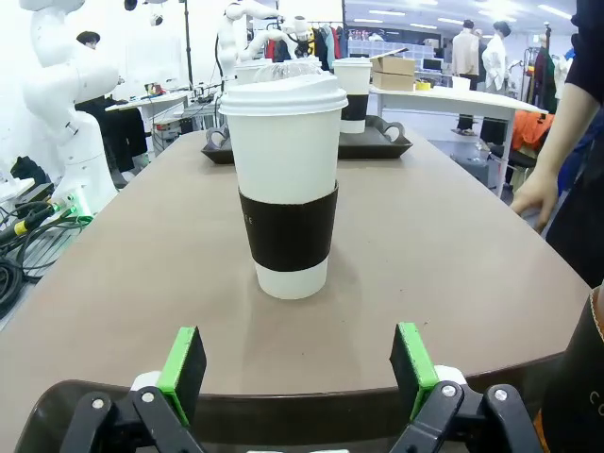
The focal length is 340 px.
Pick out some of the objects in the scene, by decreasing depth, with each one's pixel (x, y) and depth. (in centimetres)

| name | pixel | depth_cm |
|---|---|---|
| mannequin | [465, 64] | 419.1 |
| mannequin | [481, 84] | 416.1 |
| mannequin | [494, 55] | 322.8 |
| mannequin | [545, 66] | 310.8 |
| orange cloth | [529, 128] | 226.4 |
| white table | [158, 107] | 225.4 |
| white table | [443, 99] | 169.4 |
| cardboard box | [384, 81] | 166.0 |
| cardboard box | [385, 63] | 160.4 |
| dark brown tray | [380, 140] | 69.4 |
| white paper cup | [353, 74] | 66.7 |
| white table | [51, 245] | 64.2 |
| white paper cup | [284, 133] | 20.1 |
| dark brown tray | [372, 420] | 16.6 |

